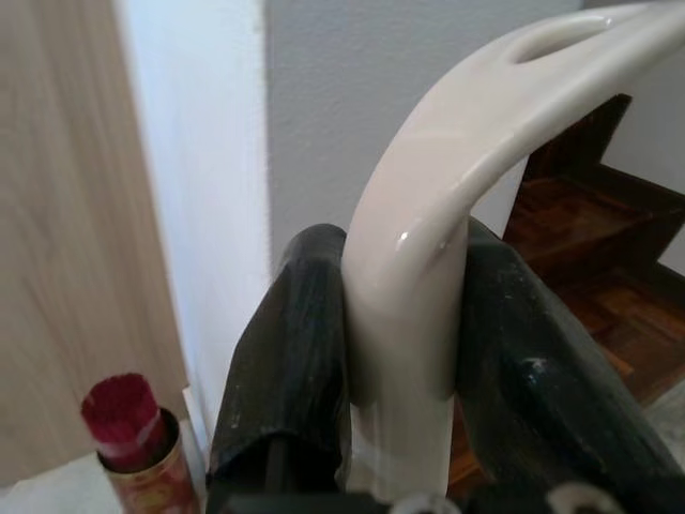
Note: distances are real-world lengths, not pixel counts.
the point at (62, 47) → the point at (87, 159) length: 132 mm.
nearer of the point at (155, 217) and the point at (87, 159): The point at (87, 159).
the point at (29, 64) camera depth: 466 mm.
camera-to-point at (28, 448) distance: 773 mm.
distance camera to the point at (91, 352): 721 mm.
the point at (136, 338) depth value: 750 mm.
